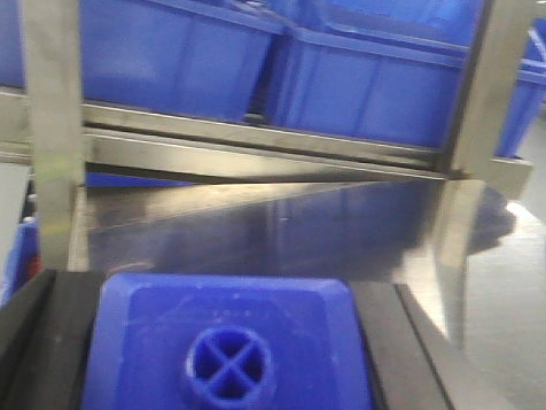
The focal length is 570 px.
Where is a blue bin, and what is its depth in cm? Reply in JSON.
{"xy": [169, 46], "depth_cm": 82.5}
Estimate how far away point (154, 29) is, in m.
0.808
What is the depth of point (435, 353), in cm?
9.1
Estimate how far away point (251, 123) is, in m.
0.864
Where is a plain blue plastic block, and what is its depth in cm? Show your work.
Pixel: (233, 376)
Edge pixels: (85, 384), (367, 384)
Size in the image = 367 - 85 = 282 px
Real size: about 4.2 cm
Distance from the camera = focal length * real size / size in the image = 570 * 4.2 / 282 = 8.5 cm
